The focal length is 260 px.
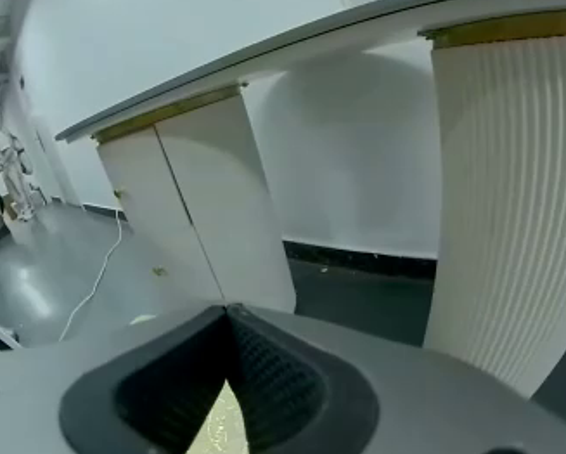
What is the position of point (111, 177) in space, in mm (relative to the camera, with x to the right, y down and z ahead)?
(-372, -99, 486)

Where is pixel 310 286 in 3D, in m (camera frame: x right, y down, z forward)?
(0.107, 0.226, 1.019)

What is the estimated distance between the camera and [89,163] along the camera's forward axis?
1.750 metres

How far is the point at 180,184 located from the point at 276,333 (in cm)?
46.4

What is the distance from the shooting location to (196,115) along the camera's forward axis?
0.452m

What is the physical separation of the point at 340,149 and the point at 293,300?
1.679 ft

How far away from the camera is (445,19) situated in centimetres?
15.4

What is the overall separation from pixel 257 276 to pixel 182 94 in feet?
1.664

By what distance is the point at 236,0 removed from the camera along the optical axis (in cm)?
63.2

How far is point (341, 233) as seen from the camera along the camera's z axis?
3.219ft

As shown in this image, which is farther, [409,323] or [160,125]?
[409,323]

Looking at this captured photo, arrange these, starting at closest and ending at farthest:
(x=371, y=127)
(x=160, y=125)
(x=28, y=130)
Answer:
(x=160, y=125) < (x=371, y=127) < (x=28, y=130)

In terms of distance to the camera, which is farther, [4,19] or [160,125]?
[4,19]

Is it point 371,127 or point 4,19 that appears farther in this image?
point 4,19

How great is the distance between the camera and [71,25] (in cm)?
98.1

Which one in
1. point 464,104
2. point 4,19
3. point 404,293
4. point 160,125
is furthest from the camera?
point 4,19

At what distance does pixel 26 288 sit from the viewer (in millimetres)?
1265

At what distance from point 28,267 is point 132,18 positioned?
1.998m

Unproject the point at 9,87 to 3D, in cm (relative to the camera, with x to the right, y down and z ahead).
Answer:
(-384.5, -187.4, 212.4)

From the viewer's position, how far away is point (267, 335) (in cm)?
9.0

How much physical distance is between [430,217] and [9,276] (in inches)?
105.33

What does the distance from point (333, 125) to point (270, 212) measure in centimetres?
33.1

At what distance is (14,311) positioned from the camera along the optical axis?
1077 mm
